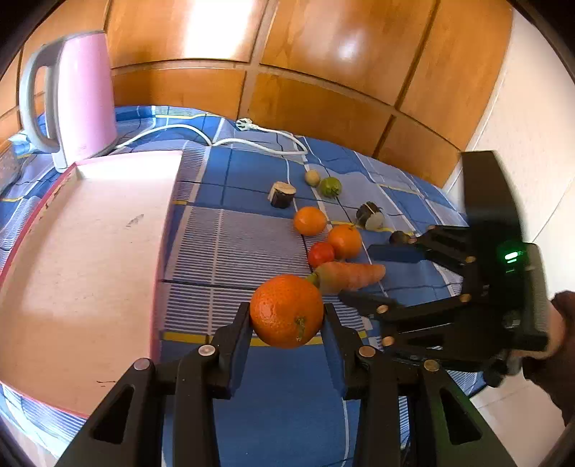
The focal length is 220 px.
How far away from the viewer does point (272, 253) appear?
0.216 m

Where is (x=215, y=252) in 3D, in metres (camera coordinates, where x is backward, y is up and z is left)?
(-0.196, -0.002, 0.064)

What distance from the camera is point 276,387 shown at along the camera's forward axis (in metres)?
0.129

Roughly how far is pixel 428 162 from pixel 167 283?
79.3 cm

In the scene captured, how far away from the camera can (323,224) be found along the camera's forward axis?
241 millimetres

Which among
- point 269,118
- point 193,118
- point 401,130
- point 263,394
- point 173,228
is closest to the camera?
point 263,394

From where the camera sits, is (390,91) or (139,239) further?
(390,91)

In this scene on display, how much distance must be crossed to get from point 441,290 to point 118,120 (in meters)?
0.702

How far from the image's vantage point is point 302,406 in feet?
0.404

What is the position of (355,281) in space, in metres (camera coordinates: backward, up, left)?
(-0.189, -0.028, -0.062)

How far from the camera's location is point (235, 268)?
0.189 meters

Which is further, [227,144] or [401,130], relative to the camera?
[401,130]

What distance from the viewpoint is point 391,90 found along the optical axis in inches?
16.25

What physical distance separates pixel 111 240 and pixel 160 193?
0.084 metres

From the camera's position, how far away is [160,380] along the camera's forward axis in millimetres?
61

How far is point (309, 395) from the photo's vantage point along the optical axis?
0.130 metres

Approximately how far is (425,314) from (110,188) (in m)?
0.352

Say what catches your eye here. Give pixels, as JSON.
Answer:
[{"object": "glossy wooden panels", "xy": [323, 54]}, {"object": "pink tray", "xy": [90, 252]}]
